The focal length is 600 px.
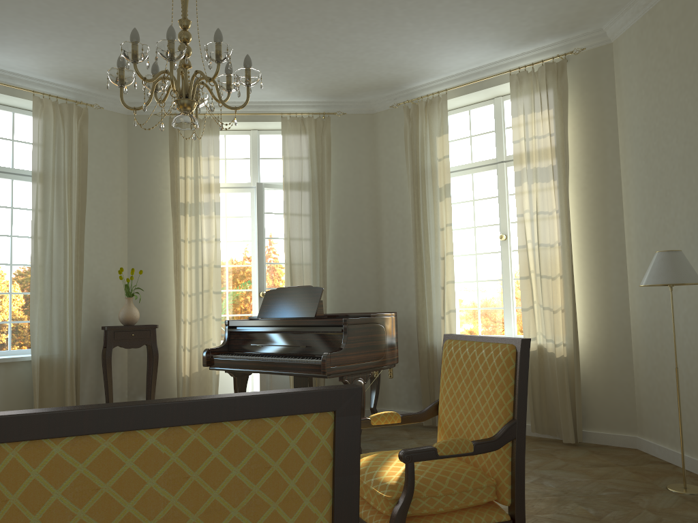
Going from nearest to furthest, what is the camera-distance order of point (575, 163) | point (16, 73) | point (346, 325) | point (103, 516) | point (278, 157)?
1. point (103, 516)
2. point (346, 325)
3. point (575, 163)
4. point (16, 73)
5. point (278, 157)

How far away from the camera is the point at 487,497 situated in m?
2.39

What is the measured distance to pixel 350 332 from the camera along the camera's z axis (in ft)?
15.1

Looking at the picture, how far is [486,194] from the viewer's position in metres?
6.40

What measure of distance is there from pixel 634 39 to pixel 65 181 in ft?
17.7

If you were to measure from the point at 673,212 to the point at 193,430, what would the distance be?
4.43m

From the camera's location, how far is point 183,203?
6.63 metres

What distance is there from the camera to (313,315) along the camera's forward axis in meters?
4.92

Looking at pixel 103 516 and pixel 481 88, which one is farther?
pixel 481 88

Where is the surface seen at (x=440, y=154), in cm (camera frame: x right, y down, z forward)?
(93, -109, 616)

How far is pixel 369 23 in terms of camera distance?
199 inches

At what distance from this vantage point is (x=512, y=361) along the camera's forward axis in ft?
8.12

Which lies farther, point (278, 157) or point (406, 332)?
point (278, 157)

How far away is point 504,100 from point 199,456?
5.95 metres

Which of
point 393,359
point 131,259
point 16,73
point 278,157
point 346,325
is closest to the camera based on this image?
point 346,325

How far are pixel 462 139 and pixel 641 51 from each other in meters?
2.11

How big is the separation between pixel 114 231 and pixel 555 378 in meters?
4.78

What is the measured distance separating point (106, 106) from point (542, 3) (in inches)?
181

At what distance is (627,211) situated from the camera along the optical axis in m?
5.12

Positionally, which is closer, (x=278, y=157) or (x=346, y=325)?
(x=346, y=325)

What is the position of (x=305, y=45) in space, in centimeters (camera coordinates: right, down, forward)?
(-39, -194, 543)

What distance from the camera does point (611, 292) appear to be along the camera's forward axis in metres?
5.22

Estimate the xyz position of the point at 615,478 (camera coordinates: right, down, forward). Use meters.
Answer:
(1.85, 1.51, 4.20)
